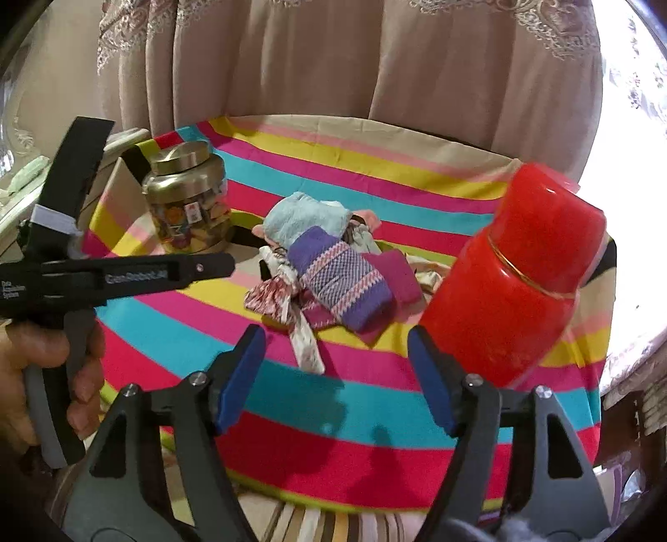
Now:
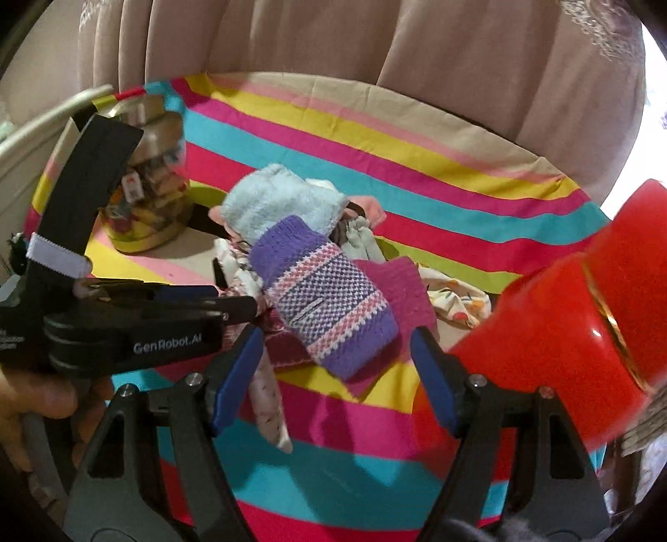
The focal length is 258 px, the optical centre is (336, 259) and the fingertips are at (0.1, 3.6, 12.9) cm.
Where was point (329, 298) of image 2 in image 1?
[343, 276]
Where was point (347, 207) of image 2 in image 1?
[351, 219]
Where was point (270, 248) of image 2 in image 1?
[302, 247]
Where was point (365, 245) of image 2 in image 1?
[366, 243]
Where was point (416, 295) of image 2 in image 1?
[404, 273]
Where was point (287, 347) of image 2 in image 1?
[318, 312]
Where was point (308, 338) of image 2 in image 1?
[331, 302]
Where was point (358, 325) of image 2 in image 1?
[363, 291]
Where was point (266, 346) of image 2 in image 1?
[303, 313]
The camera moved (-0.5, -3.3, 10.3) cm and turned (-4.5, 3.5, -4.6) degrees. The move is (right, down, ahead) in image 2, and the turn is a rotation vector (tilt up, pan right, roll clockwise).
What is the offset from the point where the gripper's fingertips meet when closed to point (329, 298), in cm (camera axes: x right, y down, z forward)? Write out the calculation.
Same point in image 1: (343, 276)
Lens distortion: small
With the camera's turn undone = (343, 276) rotated by (4.5, -3.5, 4.6) degrees = (327, 256)
Parallax in y = 256 - 298 = -42 px
Pixels from centre = 256 - 259 = -3 px
Depth = (focal length × move down - pixels from centre × move ahead) / parallax = (258 × (-3.3) - (-3) × 10.3) / (-42) = (-851.4 - (-30.9)) / (-42) = -820.5 / (-42) = 19.5 cm
Right of the camera = (x - centre x) × depth / focal length = (329 - 336) × 19.5 / 258 = -0.5 cm
Down from the camera = (y - centre y) × depth / focal length = (298 - 259) × 19.5 / 258 = 2.9 cm
Offset = (right, down, depth) - fingertips = (-0.5, 2.9, 19.5) - (0.1, 3.6, 12.9) = (-0.6, -0.7, 6.6) cm
Between the fingers? no
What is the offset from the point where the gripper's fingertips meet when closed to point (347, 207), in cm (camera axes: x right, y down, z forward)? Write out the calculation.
Same point in image 1: (351, 219)
Lens distortion: small
With the camera's turn undone = (351, 219) rotated by (4.5, -3.5, 4.6) degrees = (339, 199)
Parallax in x = 339 - 347 = -8 px, too small to triangulate
Depth ≈ 25.0 cm
Right of the camera = (x - centre x) × depth / focal length = (347 - 336) × 25.0 / 258 = 1.1 cm
Down from the camera = (y - centre y) × depth / focal length = (207 - 259) × 25.0 / 258 = -5.0 cm
Offset = (right, down, depth) - fingertips = (1.1, -5.0, 25.0) - (0.1, 3.6, 12.9) = (1.0, -8.6, 12.1) cm
Between the fingers? no
